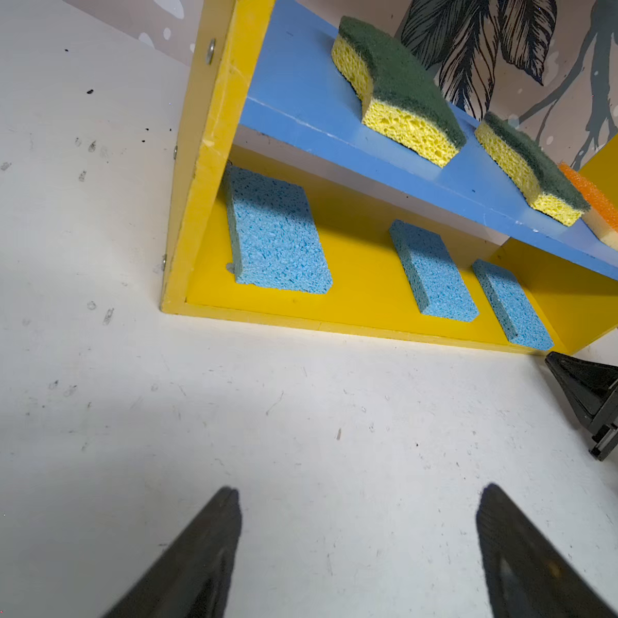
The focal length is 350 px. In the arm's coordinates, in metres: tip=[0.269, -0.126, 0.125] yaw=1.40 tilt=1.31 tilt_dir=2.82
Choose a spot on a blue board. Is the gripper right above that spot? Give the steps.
Blue board: pixel (302, 101)
Going straight down, the gripper lands at: (229, 581)
Error right in the picture ~ -0.046 m (measured in the arm's xy plane; from this camera angle, the point appears right of the landing spot)
Error up in the picture ~ 0.150 m
Picture right, in the arm's axes = (cos(yaw), sin(yaw)) = (cos(1.40), sin(1.40)) = (0.170, 0.985)
Picture up, in the arm's axes = (-sin(yaw), cos(yaw)) = (-0.985, 0.170)
Move = error right * picture right + error up * picture up = -0.046 * (0.170, 0.985) + 0.150 * (-0.985, 0.170) = (-0.156, -0.020) m
New position = tip + move = (0.269, -0.126) + (-0.156, -0.020) = (0.113, -0.146) m
Distance to move = sqrt((-0.156)**2 + (-0.020)**2) = 0.157 m
Lined up (within 0.02 m)? 0.157 >= 0.02, so no
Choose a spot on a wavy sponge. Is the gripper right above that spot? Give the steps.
Wavy sponge: pixel (405, 108)
Going straight down, the gripper lands at: (229, 581)
Error right in the picture ~ 0.005 m
Error up in the picture ~ 0.172 m
Picture right, in the arm's axes = (cos(yaw), sin(yaw)) = (cos(1.40), sin(1.40)) = (0.170, 0.985)
Picture up, in the arm's axes = (-sin(yaw), cos(yaw)) = (-0.985, 0.170)
Move = error right * picture right + error up * picture up = 0.005 * (0.170, 0.985) + 0.172 * (-0.985, 0.170) = (-0.169, 0.034) m
New position = tip + move = (0.269, -0.126) + (-0.169, 0.034) = (0.100, -0.092) m
Distance to move = sqrt((-0.169)**2 + 0.034**2) = 0.172 m
Lined up (within 0.02 m)? 0.172 >= 0.02, so no
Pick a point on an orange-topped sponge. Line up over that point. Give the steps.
Orange-topped sponge: pixel (604, 220)
Going straight down, the gripper lands at: (229, 581)
Error right in the picture ~ 0.267 m
Error up in the picture ~ 0.275 m
Picture right, in the arm's axes = (cos(yaw), sin(yaw)) = (cos(1.40), sin(1.40)) = (0.170, 0.985)
Picture up, in the arm's axes = (-sin(yaw), cos(yaw)) = (-0.985, 0.170)
Move = error right * picture right + error up * picture up = 0.267 * (0.170, 0.985) + 0.275 * (-0.985, 0.170) = (-0.225, 0.310) m
New position = tip + move = (0.269, -0.126) + (-0.225, 0.310) = (0.044, 0.184) m
Distance to move = sqrt((-0.225)**2 + 0.310**2) = 0.383 m
Already lined up (within 0.02 m)? 0.383 >= 0.02, so no
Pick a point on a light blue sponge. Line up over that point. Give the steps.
Light blue sponge: pixel (439, 288)
Going straight down, the gripper lands at: (229, 581)
Error right in the picture ~ 0.152 m
Error up in the picture ~ 0.241 m
Picture right, in the arm's axes = (cos(yaw), sin(yaw)) = (cos(1.40), sin(1.40)) = (0.170, 0.985)
Picture up, in the arm's axes = (-sin(yaw), cos(yaw)) = (-0.985, 0.170)
Move = error right * picture right + error up * picture up = 0.152 * (0.170, 0.985) + 0.241 * (-0.985, 0.170) = (-0.212, 0.191) m
New position = tip + move = (0.269, -0.126) + (-0.212, 0.191) = (0.057, 0.065) m
Distance to move = sqrt((-0.212)**2 + 0.191**2) = 0.285 m
Already lined up (within 0.02 m)? 0.285 >= 0.02, so no
